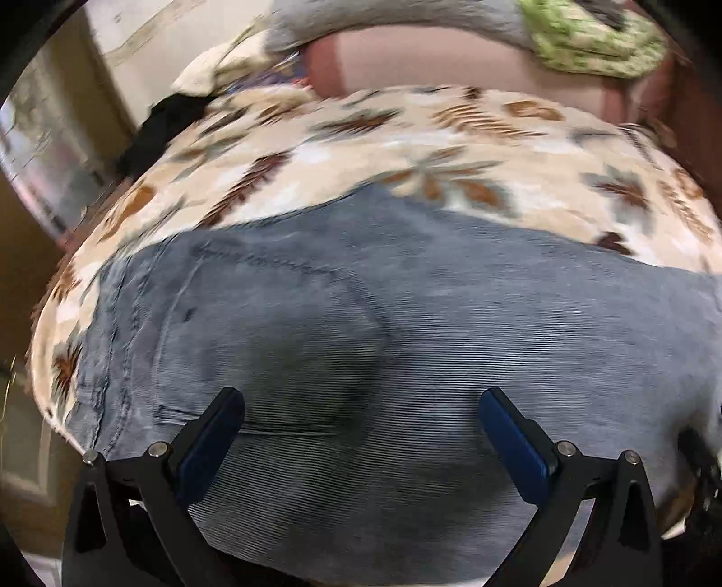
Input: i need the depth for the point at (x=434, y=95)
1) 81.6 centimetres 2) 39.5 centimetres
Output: 2
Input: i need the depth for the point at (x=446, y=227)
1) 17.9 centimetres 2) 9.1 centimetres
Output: 1
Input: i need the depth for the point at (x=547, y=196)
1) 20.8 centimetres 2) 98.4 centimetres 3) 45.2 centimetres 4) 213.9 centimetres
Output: 1
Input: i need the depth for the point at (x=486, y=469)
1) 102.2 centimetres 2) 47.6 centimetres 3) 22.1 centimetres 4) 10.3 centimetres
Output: 4
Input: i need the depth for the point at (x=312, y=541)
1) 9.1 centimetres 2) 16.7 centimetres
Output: 1
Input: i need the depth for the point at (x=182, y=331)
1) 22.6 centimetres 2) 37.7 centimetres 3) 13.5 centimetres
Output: 3
